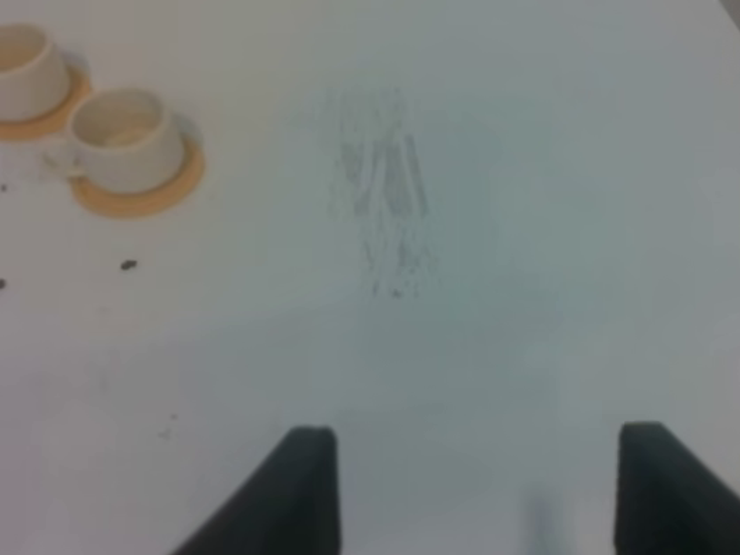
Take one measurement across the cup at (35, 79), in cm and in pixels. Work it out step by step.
Real span ~ 5.6 cm
Opposite edges: (35, 27), (35, 117)
Span in pixels = 117 - 27 = 90 px
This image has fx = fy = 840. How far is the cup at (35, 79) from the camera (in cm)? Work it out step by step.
Distance = focal length * real span / span in pixels = 840 * 5.6 / 90 = 52.3 cm
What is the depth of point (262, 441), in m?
0.388
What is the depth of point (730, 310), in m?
0.435
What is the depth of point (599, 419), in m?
0.395
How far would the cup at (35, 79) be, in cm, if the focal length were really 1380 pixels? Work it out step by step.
Distance = focal length * real span / span in pixels = 1380 * 5.6 / 90 = 85.9 cm
